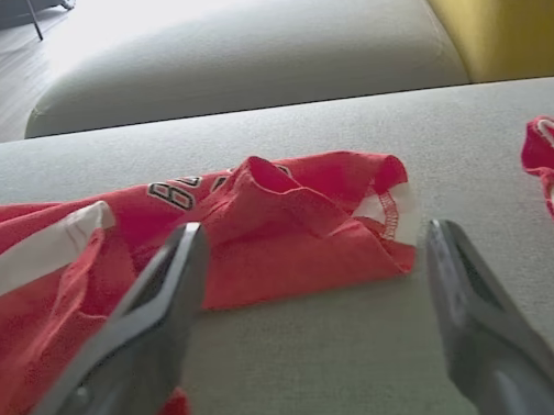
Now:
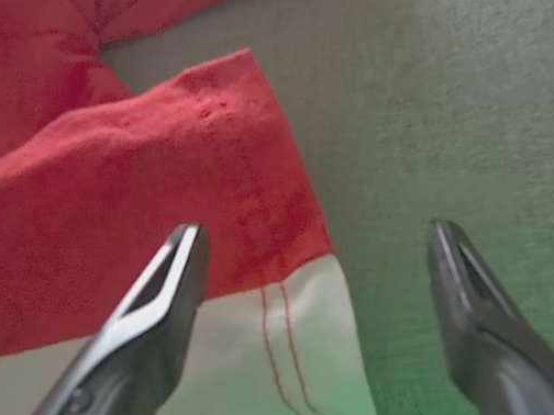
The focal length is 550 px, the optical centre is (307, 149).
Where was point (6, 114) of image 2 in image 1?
hidden
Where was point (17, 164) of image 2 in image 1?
out of view
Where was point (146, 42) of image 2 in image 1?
[210, 332]
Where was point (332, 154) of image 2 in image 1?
out of view
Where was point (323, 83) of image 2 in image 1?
[358, 411]
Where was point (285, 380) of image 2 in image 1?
out of view
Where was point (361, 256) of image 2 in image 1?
out of view
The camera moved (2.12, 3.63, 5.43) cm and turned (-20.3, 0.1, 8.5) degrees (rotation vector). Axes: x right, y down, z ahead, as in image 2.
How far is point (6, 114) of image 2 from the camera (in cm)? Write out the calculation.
Same point in image 1: hidden, so can't triangulate
Depth ≈ 15.8 cm
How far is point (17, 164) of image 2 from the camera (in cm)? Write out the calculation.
Same point in image 1: out of view, so can't triangulate
Depth ≈ 12.1 cm
